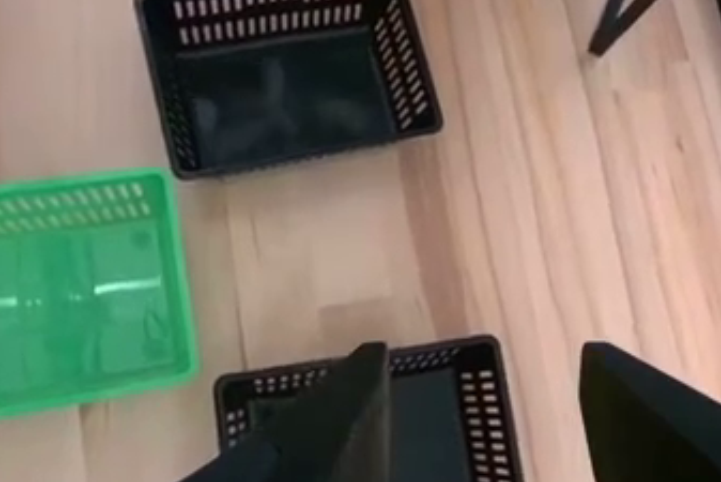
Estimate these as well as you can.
(1) Splitting the image down the middle, would the right piece hold less or more of the green basket near (18, 305) than the left piece?
Solution: less
(2) Viewed in portrait after an anticlockwise quarter-turn, does the green basket near (18, 305) lie toward the top or bottom?
Solution: bottom
